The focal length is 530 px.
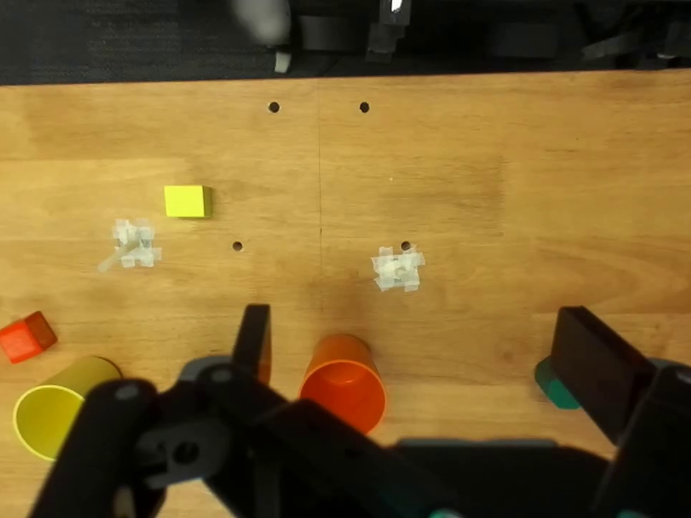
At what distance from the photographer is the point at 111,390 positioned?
0.103 m

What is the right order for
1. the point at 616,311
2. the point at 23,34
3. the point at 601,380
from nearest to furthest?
the point at 601,380, the point at 616,311, the point at 23,34

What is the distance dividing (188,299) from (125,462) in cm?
44.5

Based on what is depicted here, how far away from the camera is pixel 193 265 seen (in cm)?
50.7

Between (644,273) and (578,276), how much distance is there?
6.0 cm

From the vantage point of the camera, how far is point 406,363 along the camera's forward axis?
53.3 cm

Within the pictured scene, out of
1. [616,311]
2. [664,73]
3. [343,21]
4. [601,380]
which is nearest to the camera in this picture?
[601,380]

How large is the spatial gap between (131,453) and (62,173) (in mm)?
470

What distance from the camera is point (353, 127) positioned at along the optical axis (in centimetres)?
47.6

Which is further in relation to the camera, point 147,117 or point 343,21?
point 343,21

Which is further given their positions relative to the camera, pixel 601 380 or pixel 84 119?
pixel 84 119

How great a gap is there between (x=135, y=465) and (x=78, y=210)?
465 millimetres

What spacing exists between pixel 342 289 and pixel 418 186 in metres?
0.121

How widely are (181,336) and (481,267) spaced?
304mm

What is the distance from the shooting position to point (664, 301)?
0.519 m

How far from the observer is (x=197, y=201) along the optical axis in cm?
46.4

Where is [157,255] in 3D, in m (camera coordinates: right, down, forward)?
(-0.184, -0.004, 0.503)

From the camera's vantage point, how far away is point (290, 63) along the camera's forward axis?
1.140 metres

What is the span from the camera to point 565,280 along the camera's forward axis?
513 mm

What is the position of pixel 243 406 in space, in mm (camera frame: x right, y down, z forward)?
(-20, 29, 103)

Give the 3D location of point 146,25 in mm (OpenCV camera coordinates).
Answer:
(-447, -525, 1163)

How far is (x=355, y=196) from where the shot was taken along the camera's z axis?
49.1cm

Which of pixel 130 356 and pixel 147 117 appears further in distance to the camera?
pixel 130 356
